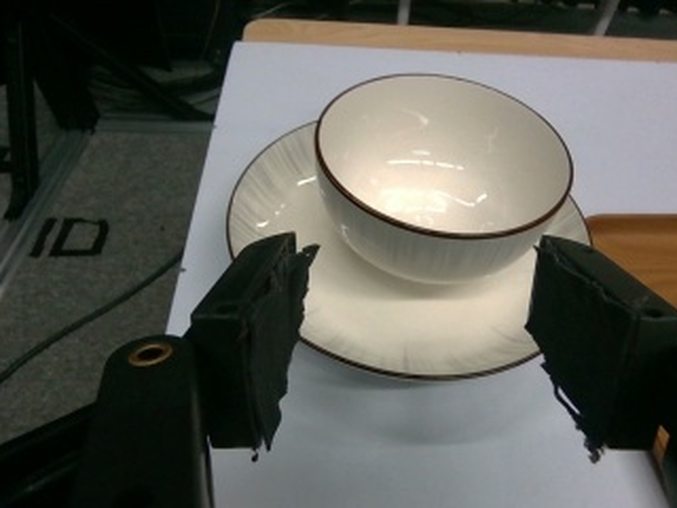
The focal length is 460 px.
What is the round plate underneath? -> The plate is underneath a bowl.
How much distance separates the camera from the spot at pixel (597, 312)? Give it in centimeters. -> 7.5
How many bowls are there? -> There is one bowl.
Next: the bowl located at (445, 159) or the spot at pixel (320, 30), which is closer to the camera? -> bowl located at (445, 159)
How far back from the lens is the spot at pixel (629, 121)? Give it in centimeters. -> 35.0
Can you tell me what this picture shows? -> A dark-rimmed white bowl and matching plate sit on a white tabletop between the two black jaws of a gripper.
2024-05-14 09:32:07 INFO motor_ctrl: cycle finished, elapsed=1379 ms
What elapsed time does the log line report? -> 1379 ms
